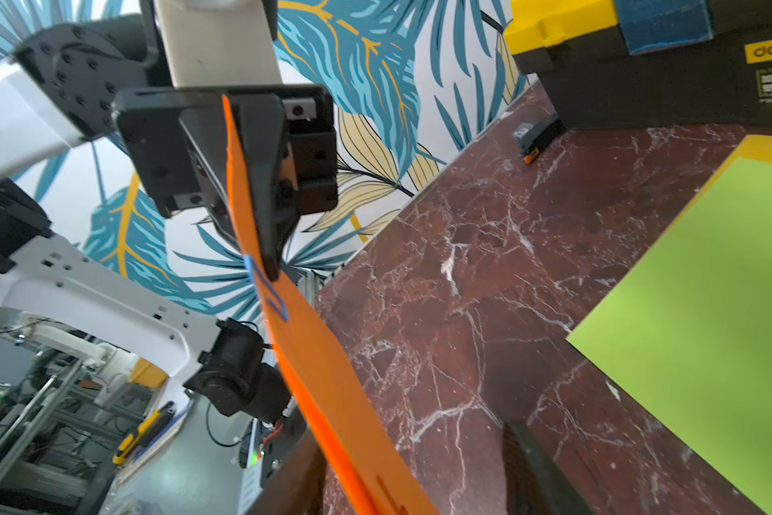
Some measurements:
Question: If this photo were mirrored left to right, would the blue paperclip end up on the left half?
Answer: no

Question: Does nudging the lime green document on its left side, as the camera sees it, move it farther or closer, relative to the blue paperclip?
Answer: farther

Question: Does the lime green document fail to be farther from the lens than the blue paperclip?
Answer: no

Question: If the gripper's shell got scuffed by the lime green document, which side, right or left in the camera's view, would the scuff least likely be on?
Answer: left

